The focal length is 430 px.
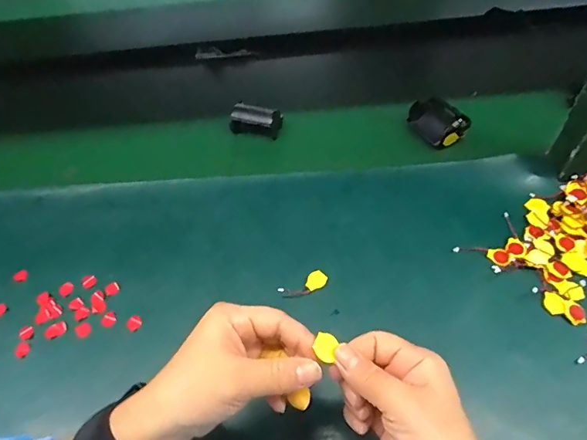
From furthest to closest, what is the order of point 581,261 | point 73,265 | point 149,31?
point 149,31 → point 73,265 → point 581,261

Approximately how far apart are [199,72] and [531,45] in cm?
56.0

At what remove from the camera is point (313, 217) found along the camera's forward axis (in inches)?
20.87

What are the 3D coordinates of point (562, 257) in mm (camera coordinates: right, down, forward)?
(284, 40, 471)

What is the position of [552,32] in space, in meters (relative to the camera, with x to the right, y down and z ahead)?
(0.423, -0.307, 0.729)

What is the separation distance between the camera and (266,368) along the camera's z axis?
0.287 metres

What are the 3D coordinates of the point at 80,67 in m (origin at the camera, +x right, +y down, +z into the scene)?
(-0.401, -0.287, 0.791)

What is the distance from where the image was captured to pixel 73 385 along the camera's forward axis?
1.440ft

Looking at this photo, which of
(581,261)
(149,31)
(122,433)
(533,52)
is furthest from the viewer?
(149,31)

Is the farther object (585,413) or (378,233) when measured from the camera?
(378,233)

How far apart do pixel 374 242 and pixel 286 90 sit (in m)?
0.334

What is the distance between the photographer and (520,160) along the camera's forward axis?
549mm

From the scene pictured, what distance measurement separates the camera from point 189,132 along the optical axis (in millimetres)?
640

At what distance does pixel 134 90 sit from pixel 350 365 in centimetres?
68.2

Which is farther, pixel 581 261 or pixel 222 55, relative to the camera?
pixel 222 55

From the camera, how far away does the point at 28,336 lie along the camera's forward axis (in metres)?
0.475

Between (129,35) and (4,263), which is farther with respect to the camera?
(129,35)

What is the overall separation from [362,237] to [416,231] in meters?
0.063

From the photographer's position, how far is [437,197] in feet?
1.743

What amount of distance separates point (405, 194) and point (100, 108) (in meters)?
0.589

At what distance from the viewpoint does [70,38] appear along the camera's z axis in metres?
0.955

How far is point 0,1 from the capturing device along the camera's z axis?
1008 mm

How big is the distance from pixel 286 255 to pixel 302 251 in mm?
19
